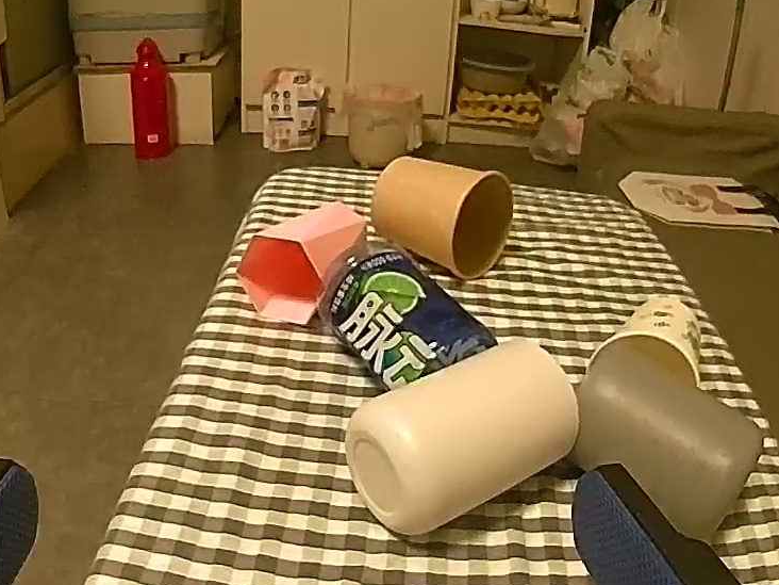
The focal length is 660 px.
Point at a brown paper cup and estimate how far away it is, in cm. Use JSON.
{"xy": [447, 212], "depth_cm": 46.8}
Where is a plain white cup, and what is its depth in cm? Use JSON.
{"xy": [453, 438], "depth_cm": 28.0}
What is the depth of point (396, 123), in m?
1.912
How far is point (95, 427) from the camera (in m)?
1.047
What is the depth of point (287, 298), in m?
0.462
